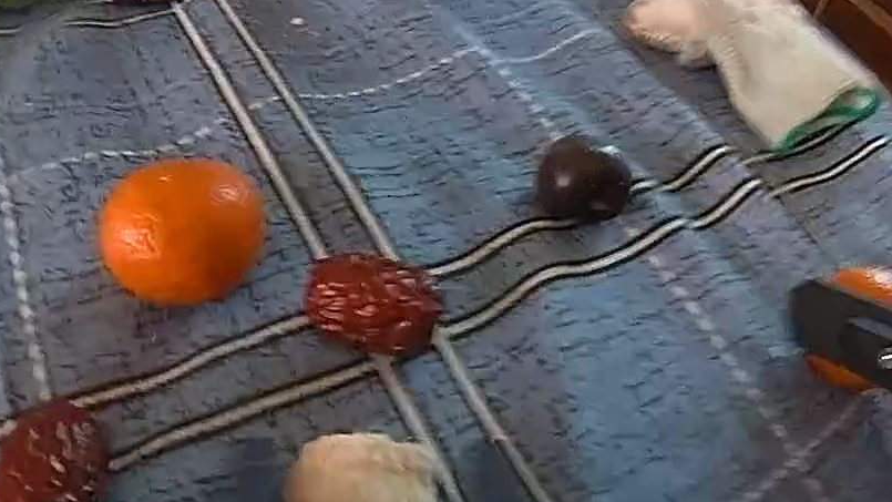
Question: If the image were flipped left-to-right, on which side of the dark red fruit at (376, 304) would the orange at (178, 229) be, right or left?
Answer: Right

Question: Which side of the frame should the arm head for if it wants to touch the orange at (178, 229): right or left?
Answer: Left

